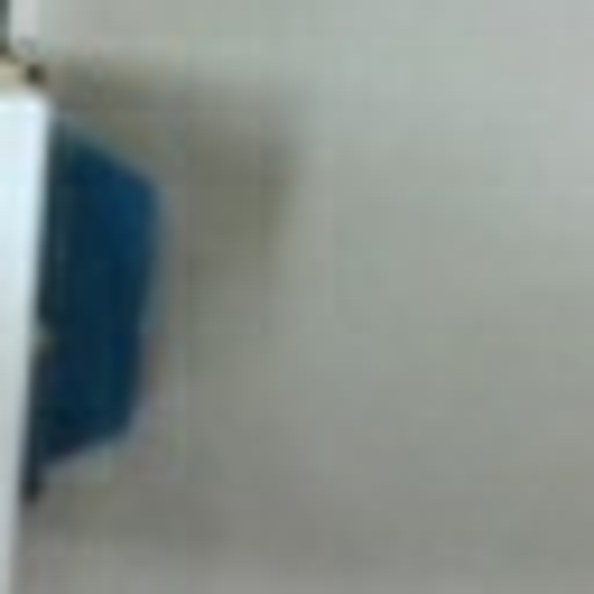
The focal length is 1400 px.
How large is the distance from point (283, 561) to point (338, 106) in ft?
0.15

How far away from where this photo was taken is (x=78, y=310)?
126 millimetres

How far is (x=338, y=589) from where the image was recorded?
0.14m

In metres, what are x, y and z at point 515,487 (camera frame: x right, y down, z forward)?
(0.022, 0.019, 0.138)

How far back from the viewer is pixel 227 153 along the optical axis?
0.416 feet

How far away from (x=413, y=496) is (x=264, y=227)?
0.03 metres

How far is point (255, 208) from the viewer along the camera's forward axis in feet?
0.42

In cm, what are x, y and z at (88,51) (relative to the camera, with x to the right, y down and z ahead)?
(-1.8, -2.1, 12.4)

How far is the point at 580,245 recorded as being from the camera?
134 millimetres

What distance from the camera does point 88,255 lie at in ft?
0.41

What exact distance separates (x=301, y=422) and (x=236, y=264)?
0.02 meters

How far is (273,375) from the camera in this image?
0.434 ft

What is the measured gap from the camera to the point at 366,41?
0.414 ft

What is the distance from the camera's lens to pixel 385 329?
13.3 centimetres

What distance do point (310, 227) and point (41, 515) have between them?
37 millimetres

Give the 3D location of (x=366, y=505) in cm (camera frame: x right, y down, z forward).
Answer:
(0.7, 2.0, 13.7)

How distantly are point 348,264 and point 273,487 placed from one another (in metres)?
0.02

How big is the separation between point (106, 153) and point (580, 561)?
0.06 meters
